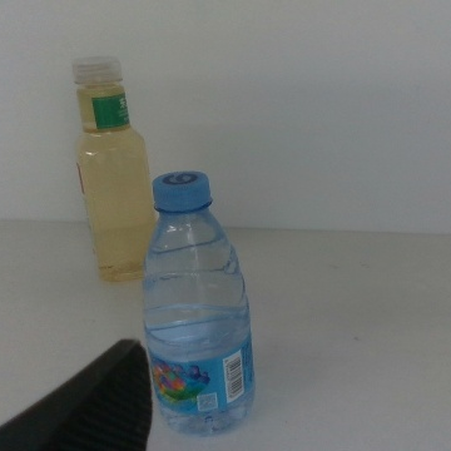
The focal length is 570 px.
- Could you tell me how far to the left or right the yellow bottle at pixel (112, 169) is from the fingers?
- The arm's lateral step to align the jaws with the yellow bottle at pixel (112, 169) is 16.7 cm to the left.
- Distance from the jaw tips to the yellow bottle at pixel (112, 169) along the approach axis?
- The along-axis distance from the fingertips to the yellow bottle at pixel (112, 169) works out to 39.2 cm.
